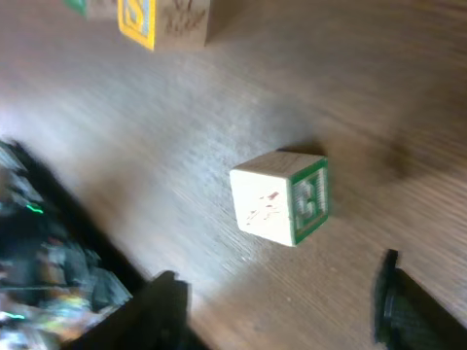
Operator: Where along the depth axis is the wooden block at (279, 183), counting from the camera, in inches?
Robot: Estimated at 4.7 in.
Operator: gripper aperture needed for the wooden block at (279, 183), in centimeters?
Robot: Something like 4.3 cm.
